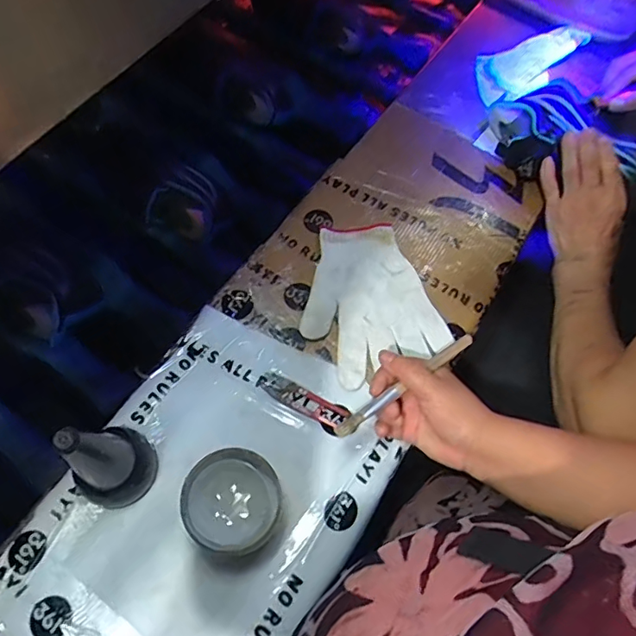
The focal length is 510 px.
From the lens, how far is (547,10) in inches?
32.14

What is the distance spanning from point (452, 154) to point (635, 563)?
21.30 inches

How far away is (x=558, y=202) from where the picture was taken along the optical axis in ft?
1.994

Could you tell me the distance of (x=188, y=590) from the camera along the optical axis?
0.426 metres

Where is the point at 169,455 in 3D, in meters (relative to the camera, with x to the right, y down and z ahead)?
(-0.138, 0.127, 0.471)

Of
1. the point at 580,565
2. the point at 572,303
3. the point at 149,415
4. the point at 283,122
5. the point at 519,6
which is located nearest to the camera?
the point at 580,565

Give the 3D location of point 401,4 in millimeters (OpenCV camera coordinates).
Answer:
(151, -566, 929)

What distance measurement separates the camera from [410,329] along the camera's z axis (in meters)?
0.544

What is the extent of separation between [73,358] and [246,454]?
0.791ft

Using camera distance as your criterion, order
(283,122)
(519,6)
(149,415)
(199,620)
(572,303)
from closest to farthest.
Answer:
(199,620), (149,415), (572,303), (283,122), (519,6)

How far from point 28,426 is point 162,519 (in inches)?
8.18

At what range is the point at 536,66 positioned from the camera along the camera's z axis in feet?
2.458

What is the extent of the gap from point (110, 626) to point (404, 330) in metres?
0.376

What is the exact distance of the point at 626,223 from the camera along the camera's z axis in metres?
0.590

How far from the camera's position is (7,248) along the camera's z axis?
0.569m

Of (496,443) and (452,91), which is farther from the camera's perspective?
(452,91)

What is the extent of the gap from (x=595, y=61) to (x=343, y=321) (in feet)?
2.005

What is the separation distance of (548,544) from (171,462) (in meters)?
0.316

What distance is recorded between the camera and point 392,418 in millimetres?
459

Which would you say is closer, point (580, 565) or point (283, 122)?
point (580, 565)

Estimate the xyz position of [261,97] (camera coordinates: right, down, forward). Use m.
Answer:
(-0.078, -0.301, 0.698)

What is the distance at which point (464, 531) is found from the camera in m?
0.369

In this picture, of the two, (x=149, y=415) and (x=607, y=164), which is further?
(x=607, y=164)
